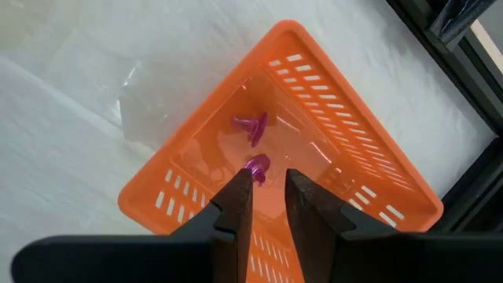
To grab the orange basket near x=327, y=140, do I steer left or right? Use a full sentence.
Aligning the TCP with the orange basket near x=327, y=140 requires a shift to the right.
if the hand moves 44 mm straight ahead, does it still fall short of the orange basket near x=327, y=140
Yes.
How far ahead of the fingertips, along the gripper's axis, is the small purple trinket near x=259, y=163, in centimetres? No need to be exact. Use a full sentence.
For the fingertips to be even with the small purple trinket near x=259, y=163, the arm must advance 7 cm.
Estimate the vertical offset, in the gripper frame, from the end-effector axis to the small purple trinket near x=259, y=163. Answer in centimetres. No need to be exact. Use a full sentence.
For the arm to point straight at the small purple trinket near x=259, y=163, its up/down shift in gripper coordinates is 2 cm down.
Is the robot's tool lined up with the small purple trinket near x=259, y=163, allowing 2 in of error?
Yes.
